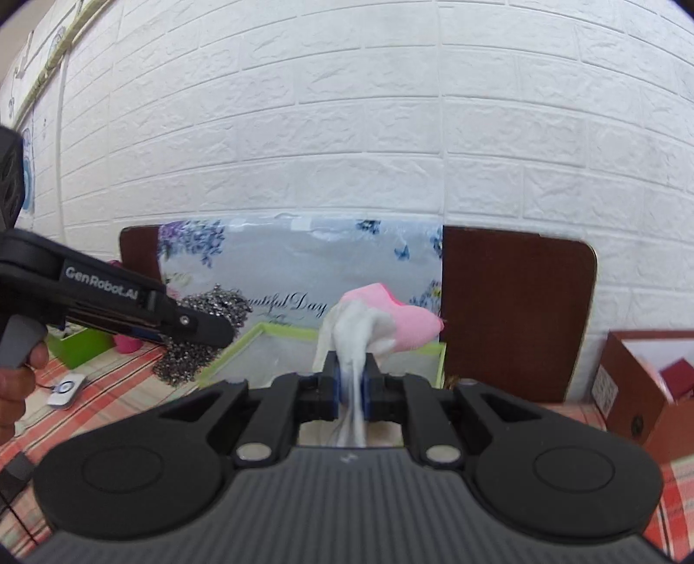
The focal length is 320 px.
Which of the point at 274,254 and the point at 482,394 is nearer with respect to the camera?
the point at 482,394

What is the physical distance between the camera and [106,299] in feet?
0.316

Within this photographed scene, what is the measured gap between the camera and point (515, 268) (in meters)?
0.358

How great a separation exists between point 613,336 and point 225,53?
2.378 ft

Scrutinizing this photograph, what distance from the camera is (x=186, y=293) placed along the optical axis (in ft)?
1.709

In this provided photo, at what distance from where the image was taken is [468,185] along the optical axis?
0.369 meters

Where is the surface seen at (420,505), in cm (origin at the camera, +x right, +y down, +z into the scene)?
(1.2, 3.7, 4.3)

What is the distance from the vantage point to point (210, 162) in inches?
18.27

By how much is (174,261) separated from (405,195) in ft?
1.324

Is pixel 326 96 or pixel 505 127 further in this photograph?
pixel 326 96

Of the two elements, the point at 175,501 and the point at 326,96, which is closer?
the point at 175,501

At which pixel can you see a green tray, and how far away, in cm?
(78, 347), 48.1 cm

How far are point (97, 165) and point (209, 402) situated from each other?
2.619 feet

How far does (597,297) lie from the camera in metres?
0.349

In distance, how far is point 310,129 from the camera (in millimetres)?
404

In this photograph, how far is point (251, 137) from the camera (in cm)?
43.1

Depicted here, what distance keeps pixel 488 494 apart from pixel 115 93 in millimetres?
843

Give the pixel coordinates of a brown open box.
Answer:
[641,382]

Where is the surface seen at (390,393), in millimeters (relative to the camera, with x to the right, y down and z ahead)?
(13, 35, 96)
